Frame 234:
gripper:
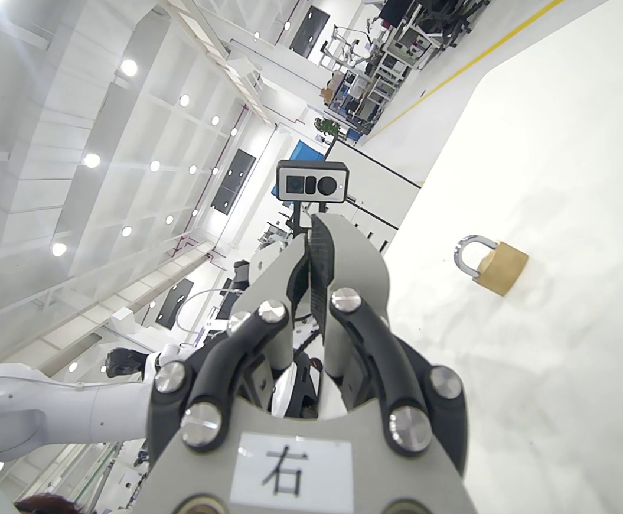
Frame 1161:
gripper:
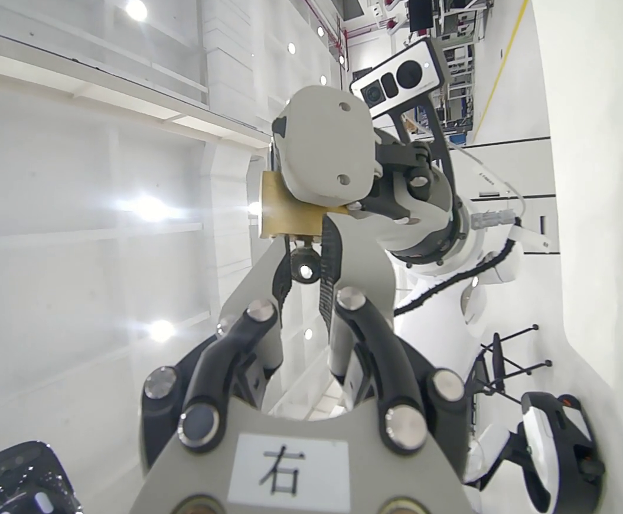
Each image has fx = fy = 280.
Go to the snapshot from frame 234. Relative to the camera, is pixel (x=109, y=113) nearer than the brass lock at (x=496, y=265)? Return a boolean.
False
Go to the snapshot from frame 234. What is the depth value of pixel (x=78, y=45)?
2.36 metres.
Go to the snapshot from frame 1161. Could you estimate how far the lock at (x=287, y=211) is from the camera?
0.13 metres.
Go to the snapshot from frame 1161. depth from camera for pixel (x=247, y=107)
3.91 metres.
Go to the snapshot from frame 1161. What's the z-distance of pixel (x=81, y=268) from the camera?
2.79 metres.
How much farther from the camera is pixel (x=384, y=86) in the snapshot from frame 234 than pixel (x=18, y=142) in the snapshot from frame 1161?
3.08 metres.
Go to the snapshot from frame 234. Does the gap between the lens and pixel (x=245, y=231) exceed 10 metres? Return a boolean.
False
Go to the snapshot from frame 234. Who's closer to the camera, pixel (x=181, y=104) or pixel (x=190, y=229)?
Pixel (x=181, y=104).
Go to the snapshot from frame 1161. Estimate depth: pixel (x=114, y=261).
3.03 metres.
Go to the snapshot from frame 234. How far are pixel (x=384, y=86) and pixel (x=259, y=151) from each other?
2.87 metres.
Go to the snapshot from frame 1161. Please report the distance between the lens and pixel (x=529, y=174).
1.88 metres.
